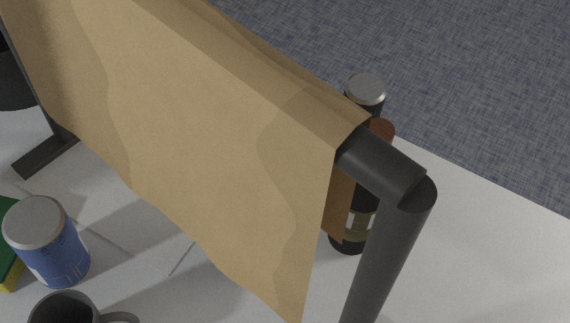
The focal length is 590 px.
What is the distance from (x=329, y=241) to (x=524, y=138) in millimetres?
1301

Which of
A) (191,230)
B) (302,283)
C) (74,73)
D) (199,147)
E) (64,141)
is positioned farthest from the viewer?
(64,141)

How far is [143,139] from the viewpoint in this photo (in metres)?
0.516

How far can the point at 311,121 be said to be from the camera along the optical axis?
0.311m

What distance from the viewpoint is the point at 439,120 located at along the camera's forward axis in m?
1.872

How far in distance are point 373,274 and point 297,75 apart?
137 millimetres

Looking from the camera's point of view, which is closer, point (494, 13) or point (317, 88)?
point (317, 88)

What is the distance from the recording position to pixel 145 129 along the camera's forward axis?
494 mm

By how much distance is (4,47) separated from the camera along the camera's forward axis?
3.015 ft

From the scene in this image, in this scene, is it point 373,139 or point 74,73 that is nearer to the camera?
point 373,139

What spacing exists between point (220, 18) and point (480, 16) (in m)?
1.989

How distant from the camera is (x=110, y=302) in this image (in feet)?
2.318

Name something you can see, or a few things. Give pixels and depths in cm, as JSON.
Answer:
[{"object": "can", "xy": [46, 241], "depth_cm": 61.7}]

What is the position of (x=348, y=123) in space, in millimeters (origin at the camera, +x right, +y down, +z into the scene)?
(33, -20, 308)

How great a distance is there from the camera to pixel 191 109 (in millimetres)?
397

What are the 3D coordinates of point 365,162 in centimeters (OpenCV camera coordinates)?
(4.2, 0.0, 30.4)

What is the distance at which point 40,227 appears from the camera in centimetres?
62.4

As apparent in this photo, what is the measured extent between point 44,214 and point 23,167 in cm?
18.8
